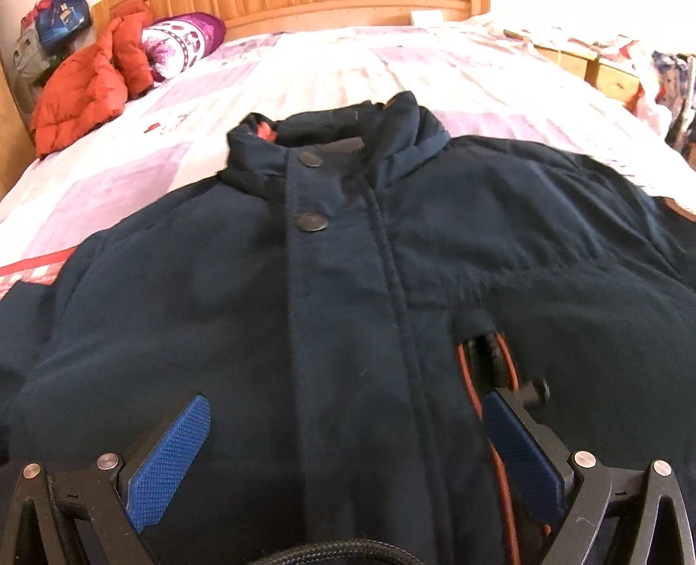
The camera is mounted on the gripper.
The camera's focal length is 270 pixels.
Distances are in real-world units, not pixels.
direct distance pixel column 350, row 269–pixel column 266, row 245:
5.7 centimetres
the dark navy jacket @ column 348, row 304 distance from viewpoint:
14.2 centimetres
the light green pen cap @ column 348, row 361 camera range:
can't see any light green pen cap
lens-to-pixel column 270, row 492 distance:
9.9 centimetres
